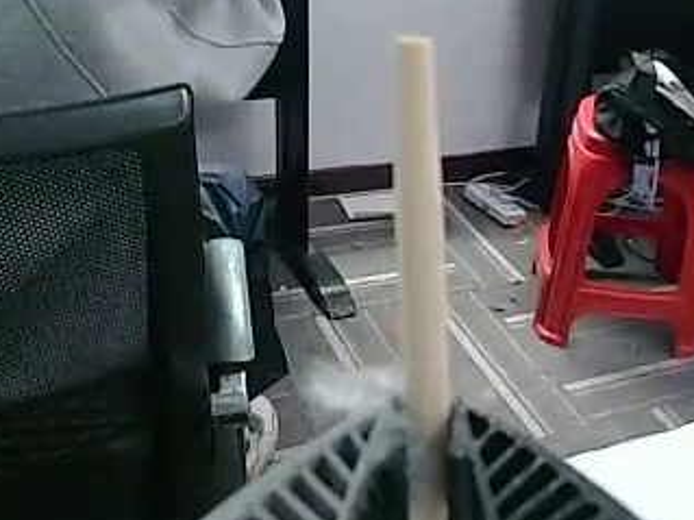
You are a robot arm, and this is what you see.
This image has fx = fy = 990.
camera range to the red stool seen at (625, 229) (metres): 2.07
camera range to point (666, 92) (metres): 1.81
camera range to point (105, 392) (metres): 0.68
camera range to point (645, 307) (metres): 1.97
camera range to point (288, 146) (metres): 2.05
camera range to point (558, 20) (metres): 2.48
